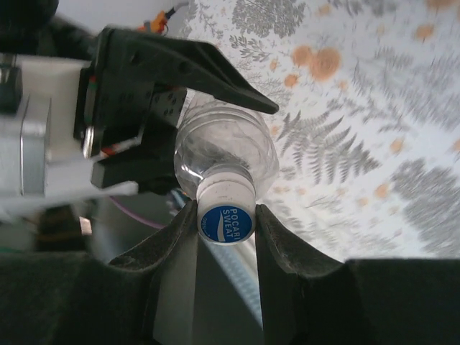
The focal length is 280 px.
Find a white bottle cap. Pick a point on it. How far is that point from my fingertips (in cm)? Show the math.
Where the fingertips would meet: at (228, 207), depth ≈ 14.9 cm
White bottle cap: at (226, 194), depth ≈ 14.2 cm
Ahead = object depth - fingertip depth = 14.2 - 14.9 = -0.7 cm
Right of the fingertips ≈ -0.1 cm
Down from the fingertips ≈ -0.8 cm
Total distance = √(ahead² + right² + down²) = √((-0.7)² + (-0.1)² + (-0.8)²) = 1.1 cm
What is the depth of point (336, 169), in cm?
39.2
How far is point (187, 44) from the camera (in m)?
0.20
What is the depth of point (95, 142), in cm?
18.9
